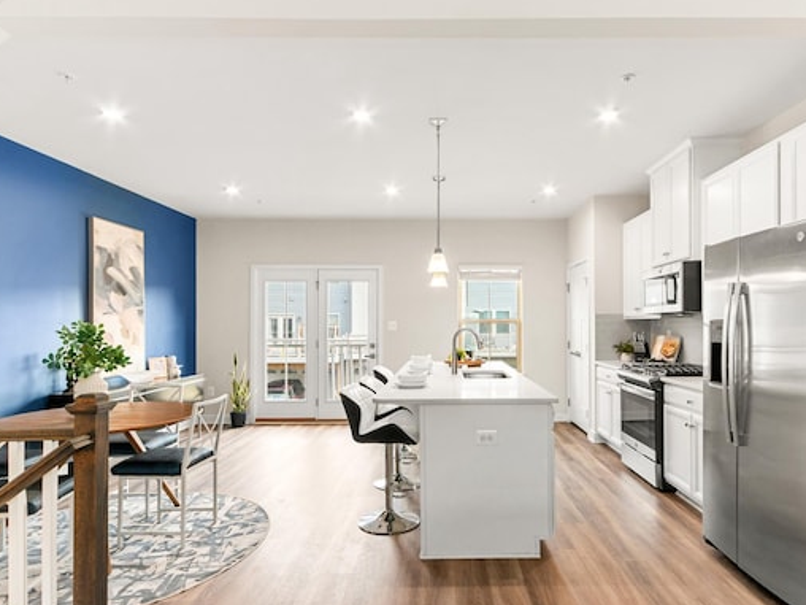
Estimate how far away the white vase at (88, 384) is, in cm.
407.8
